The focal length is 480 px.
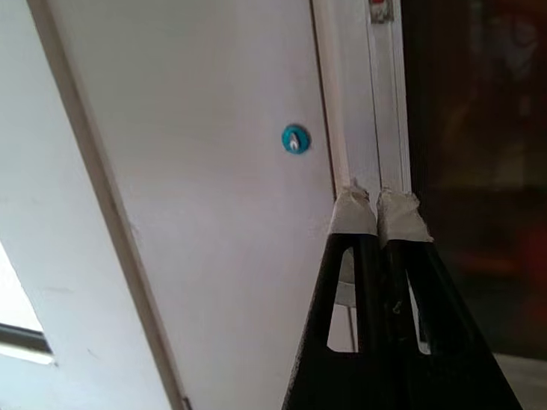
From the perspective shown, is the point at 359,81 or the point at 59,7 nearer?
the point at 359,81

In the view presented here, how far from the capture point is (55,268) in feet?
4.082

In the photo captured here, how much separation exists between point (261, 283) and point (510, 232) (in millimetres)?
578

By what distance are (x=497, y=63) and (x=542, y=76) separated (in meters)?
0.044

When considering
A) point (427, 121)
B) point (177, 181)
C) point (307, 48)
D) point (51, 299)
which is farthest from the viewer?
point (51, 299)

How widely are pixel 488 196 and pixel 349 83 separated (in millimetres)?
193

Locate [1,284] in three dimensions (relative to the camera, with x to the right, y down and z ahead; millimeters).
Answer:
(-819, 243, 1565)

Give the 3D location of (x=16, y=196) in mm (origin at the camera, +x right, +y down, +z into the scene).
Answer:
(-585, -17, 1191)

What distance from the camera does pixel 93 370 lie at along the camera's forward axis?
137.7 centimetres

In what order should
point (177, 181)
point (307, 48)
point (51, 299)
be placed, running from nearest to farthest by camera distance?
point (307, 48), point (177, 181), point (51, 299)

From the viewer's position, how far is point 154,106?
0.932 m

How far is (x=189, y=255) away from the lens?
3.450ft

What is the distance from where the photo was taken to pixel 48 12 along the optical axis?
95.8 cm

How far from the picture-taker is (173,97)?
904 mm

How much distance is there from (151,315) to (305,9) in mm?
808

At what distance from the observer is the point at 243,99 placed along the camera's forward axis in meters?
0.839

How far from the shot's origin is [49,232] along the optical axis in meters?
1.193

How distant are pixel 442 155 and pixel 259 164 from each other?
42.3 centimetres

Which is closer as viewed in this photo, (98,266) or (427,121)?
(427,121)

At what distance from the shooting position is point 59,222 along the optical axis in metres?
1.159

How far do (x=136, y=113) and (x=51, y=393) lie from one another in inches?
41.08

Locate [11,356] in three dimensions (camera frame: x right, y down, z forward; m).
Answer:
(-0.794, 0.467, 1.563)

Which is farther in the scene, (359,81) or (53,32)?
(53,32)
